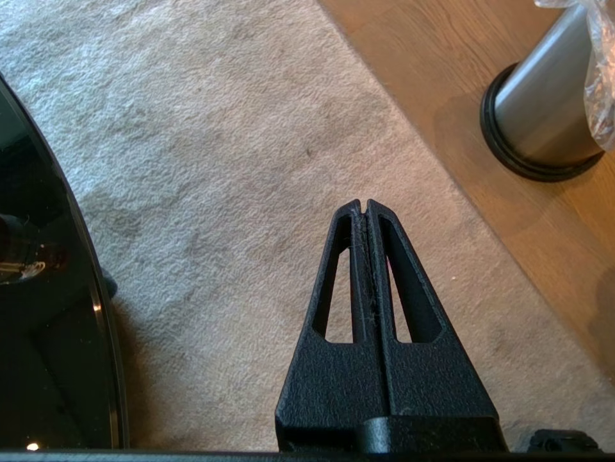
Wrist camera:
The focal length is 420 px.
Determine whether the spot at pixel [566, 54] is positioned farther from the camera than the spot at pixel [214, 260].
no
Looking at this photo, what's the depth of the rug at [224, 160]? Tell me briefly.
Maybe 0.747 m.
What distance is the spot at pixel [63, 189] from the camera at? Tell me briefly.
0.283 m.
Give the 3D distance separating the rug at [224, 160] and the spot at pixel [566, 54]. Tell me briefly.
Somewhere around 0.538 m.
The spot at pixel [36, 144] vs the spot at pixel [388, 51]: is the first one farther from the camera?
no
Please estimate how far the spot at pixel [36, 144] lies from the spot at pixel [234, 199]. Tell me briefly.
About 0.444 m, straight-line.
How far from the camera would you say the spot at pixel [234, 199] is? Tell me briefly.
I'd estimate 0.730 m.
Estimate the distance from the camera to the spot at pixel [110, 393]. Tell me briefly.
Estimated at 0.257 m.
